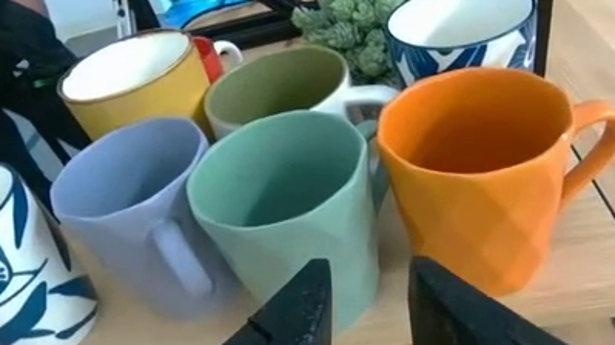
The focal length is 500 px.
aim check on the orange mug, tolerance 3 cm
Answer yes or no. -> no
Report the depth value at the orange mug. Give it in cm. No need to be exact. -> approx. 20 cm
